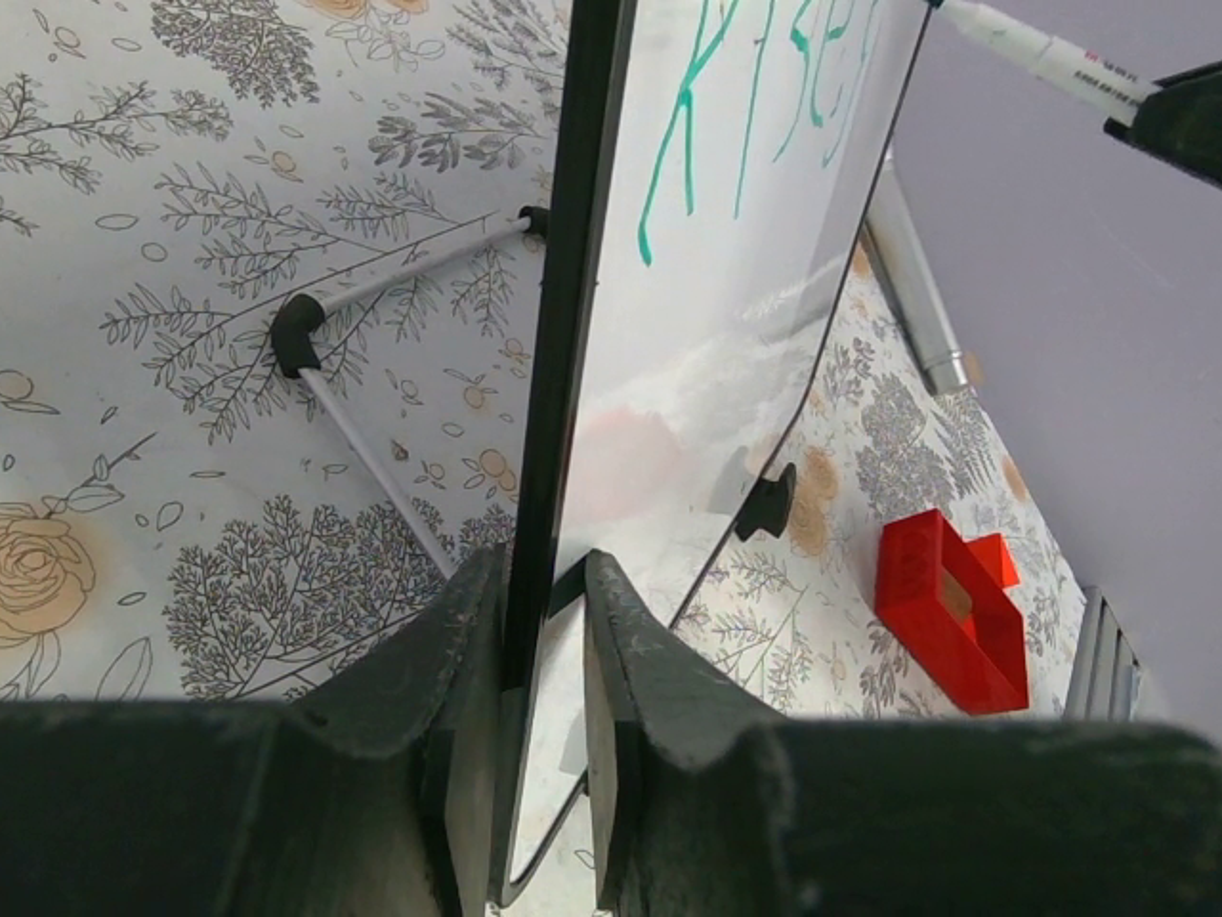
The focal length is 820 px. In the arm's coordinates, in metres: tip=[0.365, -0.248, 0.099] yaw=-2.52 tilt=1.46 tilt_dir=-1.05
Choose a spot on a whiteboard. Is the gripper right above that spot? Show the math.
Whiteboard: pixel (764, 81)
Where the gripper would land: (540, 570)
Gap right in the picture ≈ -0.005 m (measured in the arm's xy plane; from this camera angle, the point appears right of the landing spot)
Gap up in the picture ≈ 0.069 m
Picture right, in the arm's axes = (cos(yaw), sin(yaw)) = (cos(-2.52), sin(-2.52)) = (-0.813, -0.582)
Picture up, in the arm's axes = (-sin(yaw), cos(yaw)) = (0.582, -0.813)
Move = gap right × picture right + gap up × picture up = -0.005 × (-0.813, -0.582) + 0.069 × (0.582, -0.813) = (0.044, -0.053) m
New position = tip + move = (0.365, -0.248) + (0.044, -0.053) = (0.409, -0.301) m
Length of the move = √(0.044² + (-0.053)²) = 0.069 m
Lined up (within 0.02 m)? 0.069 ≥ 0.02, so no
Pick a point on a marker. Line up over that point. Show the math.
Marker: pixel (1062, 65)
Where the gripper would land: (540, 570)
Gap right in the picture ≈ 0.096 m
Gap up in the picture ≈ 0.139 m
Picture right, in the arm's axes = (cos(yaw), sin(yaw)) = (cos(-2.52), sin(-2.52)) = (-0.813, -0.582)
Picture up, in the arm's axes = (-sin(yaw), cos(yaw)) = (0.582, -0.813)
Move = gap right × picture right + gap up × picture up = 0.096 × (-0.813, -0.582) + 0.139 × (0.582, -0.813) = (0.003, -0.169) m
New position = tip + move = (0.365, -0.248) + (0.003, -0.169) = (0.368, -0.417) m
Length of the move = √(0.003² + (-0.169)²) = 0.169 m
Lined up already (within 0.02 m)? 0.169 ≥ 0.02, so no
